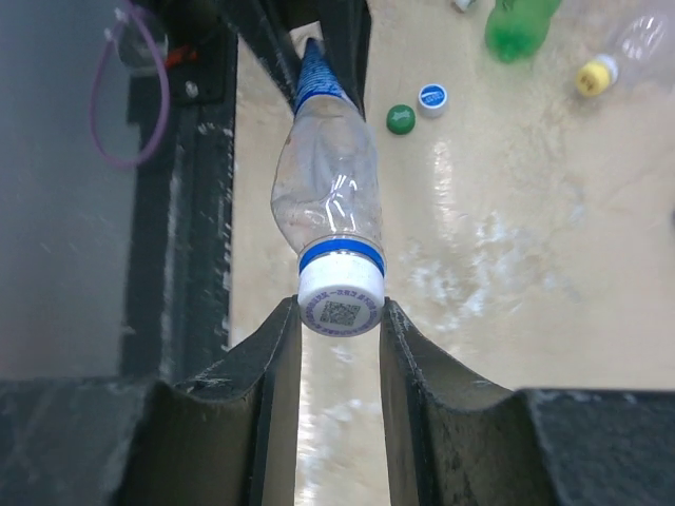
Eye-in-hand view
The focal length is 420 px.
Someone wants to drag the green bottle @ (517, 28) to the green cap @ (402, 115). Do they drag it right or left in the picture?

left

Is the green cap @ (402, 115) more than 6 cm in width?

no

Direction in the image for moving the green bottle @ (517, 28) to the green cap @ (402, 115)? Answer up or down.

down

